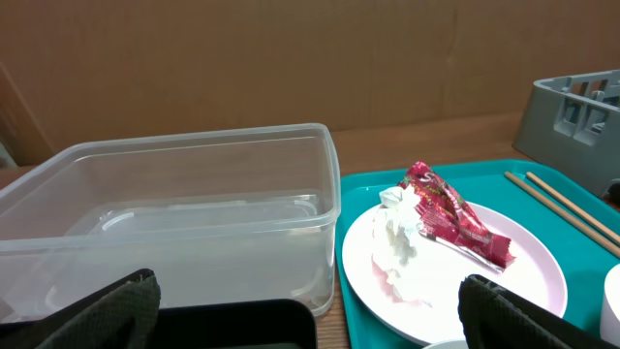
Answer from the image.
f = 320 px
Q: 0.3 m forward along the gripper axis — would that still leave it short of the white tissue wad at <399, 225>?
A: Nope.
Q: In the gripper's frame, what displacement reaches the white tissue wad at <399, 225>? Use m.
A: 0.081 m right, then 0.095 m down, then 0.168 m forward.
